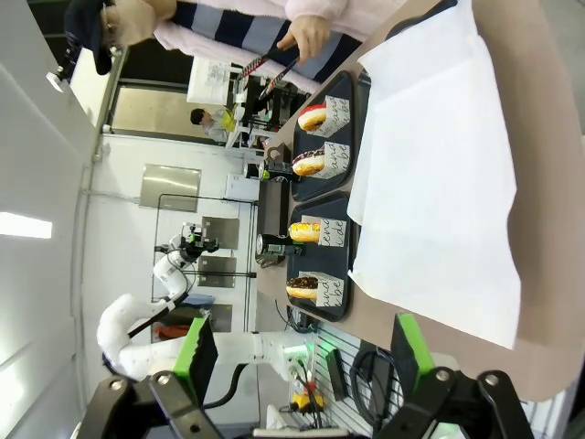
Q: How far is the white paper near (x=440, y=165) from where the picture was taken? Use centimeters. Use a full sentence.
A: The camera sees the white paper near (x=440, y=165) at a depth of 38.2 centimetres.
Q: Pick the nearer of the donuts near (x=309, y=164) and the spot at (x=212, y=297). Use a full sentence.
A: Between the donuts near (x=309, y=164) and the spot at (x=212, y=297), the one more in the foreground is the donuts near (x=309, y=164).
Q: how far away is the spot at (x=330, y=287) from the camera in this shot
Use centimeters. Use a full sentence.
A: The spot at (x=330, y=287) appears at a camera distance of 61.8 centimetres.
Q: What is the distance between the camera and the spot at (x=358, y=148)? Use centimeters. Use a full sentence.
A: The camera sees the spot at (x=358, y=148) at a depth of 59.8 centimetres.
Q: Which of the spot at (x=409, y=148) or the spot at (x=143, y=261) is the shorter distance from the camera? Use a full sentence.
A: The spot at (x=409, y=148) and the spot at (x=143, y=261) differ in depth, and the closer of them is the spot at (x=409, y=148).
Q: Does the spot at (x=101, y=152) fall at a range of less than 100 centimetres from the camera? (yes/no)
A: no
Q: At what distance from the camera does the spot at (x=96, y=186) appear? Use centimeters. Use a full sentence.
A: From the viewpoint of this photo, the spot at (x=96, y=186) is 321.1 centimetres away.
